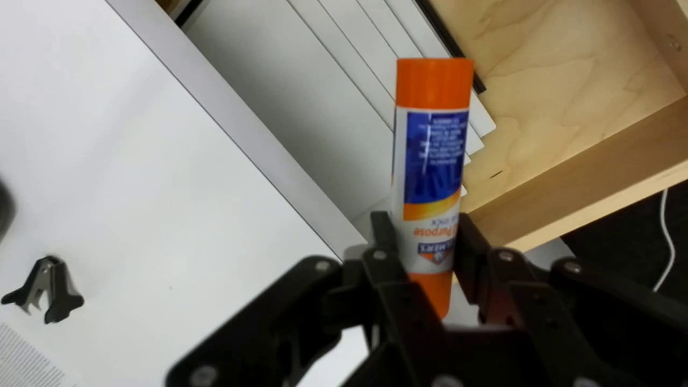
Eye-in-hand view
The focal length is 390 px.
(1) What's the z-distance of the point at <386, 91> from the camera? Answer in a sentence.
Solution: It's 13.2 inches away.
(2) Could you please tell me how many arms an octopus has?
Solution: An octopus has eight arms.
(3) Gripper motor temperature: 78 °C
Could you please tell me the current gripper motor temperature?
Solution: The gripper motor temperature is 78 °C.
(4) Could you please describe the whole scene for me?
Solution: A black gripper is holding an upside-down glue stick with an orange cap and base above an open wooden drawer, which has some flat white items inside. To the left is a white surface with a black staple remover and part of a printed sheet on it. A white cable is visible against a dark area on the right.
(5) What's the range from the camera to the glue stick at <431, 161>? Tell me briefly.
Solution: 5.2 inches or so.
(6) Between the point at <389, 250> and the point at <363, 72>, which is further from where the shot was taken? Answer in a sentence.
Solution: The point at <363, 72> is farther.
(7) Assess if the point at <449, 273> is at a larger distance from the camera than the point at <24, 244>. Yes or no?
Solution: no
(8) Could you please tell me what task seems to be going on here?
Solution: The robot seems to be either putting a glue stick into an open drawer or taking it out.
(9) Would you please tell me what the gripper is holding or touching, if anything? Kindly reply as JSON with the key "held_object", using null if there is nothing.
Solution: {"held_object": "glue stick"}
